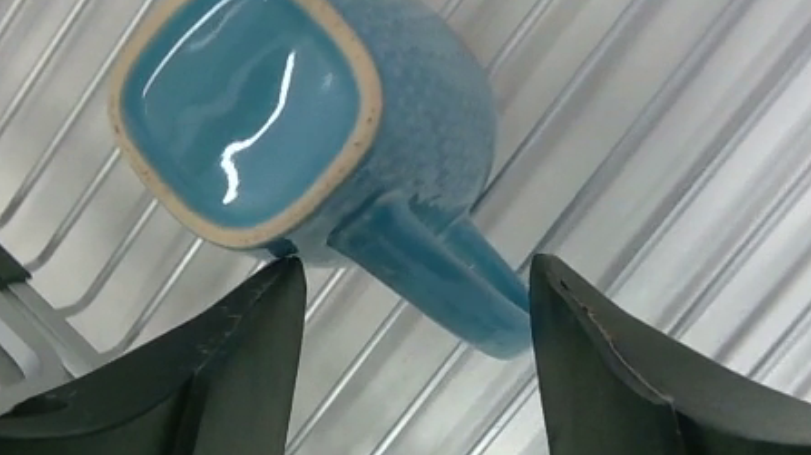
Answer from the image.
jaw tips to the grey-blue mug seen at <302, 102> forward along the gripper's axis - 1.3 cm
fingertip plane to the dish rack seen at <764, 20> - 12.2 cm
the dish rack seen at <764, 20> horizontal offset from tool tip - right: 12.2 cm
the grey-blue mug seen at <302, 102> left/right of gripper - left
